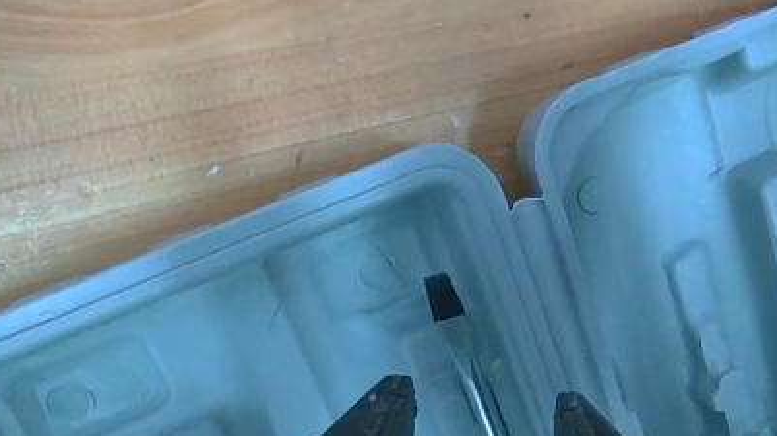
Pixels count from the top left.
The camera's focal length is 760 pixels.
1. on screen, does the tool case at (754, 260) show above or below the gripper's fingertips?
above
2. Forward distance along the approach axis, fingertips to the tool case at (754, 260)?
approximately 2.1in
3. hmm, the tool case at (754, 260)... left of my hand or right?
right
